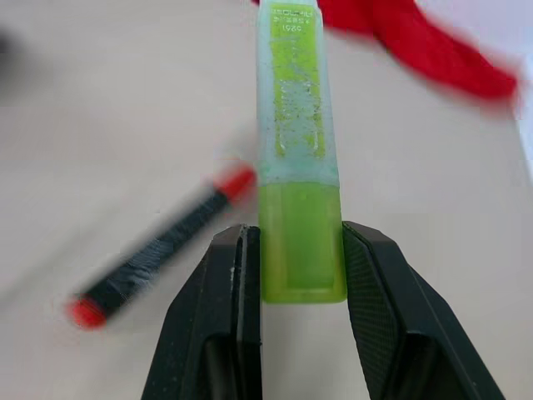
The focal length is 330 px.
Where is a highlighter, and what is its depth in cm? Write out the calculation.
Pixel: (300, 175)
Endpoints: (259, 153), (334, 150)
Apparent size = √((334 − 259)² + (153 − 150)²) = 75 px
Real size ≈ 2.3 cm
Distance = focal length × real size ÷ apparent size = 330 × 2.3 ÷ 75 = 10.1 cm
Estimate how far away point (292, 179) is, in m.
0.095
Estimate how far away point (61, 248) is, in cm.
15.8
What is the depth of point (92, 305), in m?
0.132
